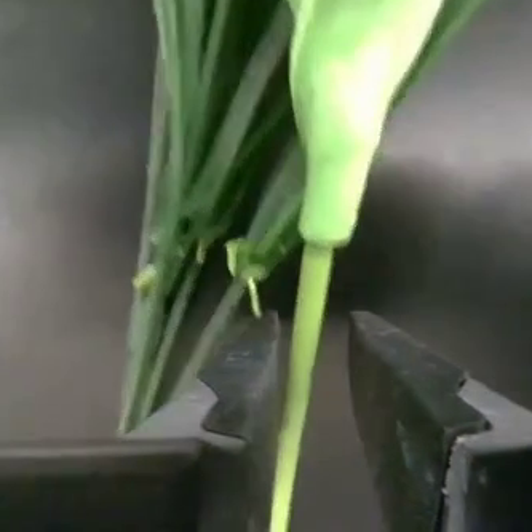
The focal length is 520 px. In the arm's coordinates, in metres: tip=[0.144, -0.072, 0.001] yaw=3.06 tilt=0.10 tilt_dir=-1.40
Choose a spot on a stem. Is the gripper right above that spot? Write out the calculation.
Stem: pixel (317, 261)
Spot straight below the gripper: (322, 319)
Gap right in the picture ~ -0.003 m
Gap up in the picture ~ 0.020 m
Picture right, in the arm's axes = (cos(yaw), sin(yaw)) = (cos(3.06), sin(3.06)) = (-0.997, 0.082)
Picture up, in the arm's axes = (-sin(yaw), cos(yaw)) = (-0.082, -0.997)
Move = gap right * picture right + gap up * picture up = -0.003 * (-0.997, 0.082) + 0.020 * (-0.082, -0.997) = (0.001, -0.020) m
Target = tip + move = (0.144, -0.072) + (0.001, -0.020) = (0.145, -0.092) m
Length of the move = sqrt(0.001**2 + (-0.020)**2) = 0.02002 m
Lined up (within 0.02 m)? 0.02002 >= 0.02, so no
